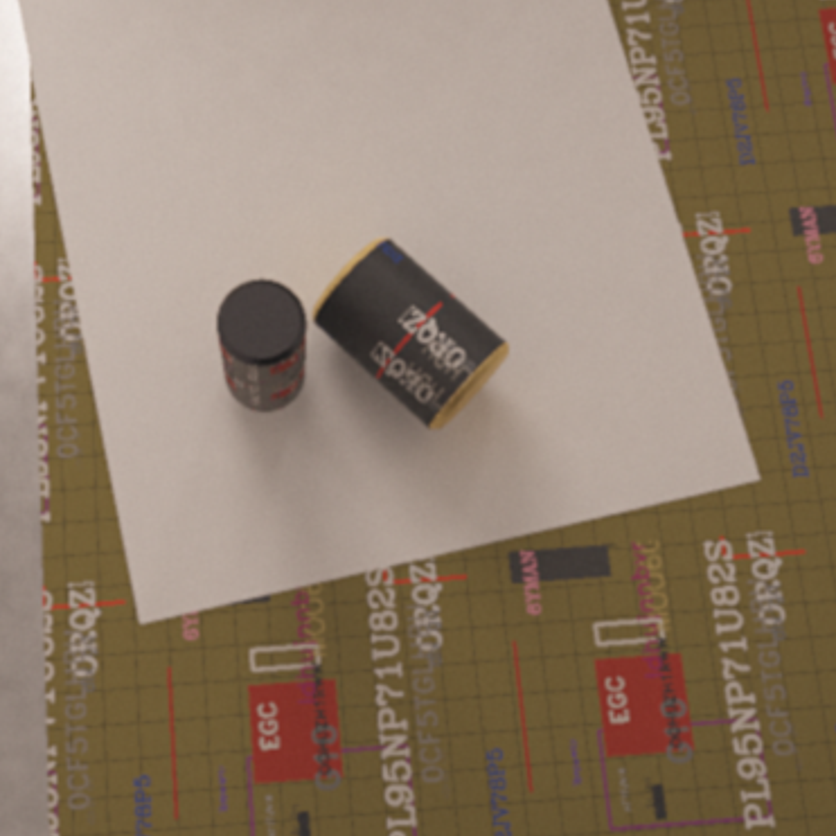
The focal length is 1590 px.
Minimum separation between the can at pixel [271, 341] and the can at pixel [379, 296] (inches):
0.6
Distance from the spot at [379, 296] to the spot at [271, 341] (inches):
3.9
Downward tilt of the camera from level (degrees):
77
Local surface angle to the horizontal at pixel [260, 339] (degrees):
0
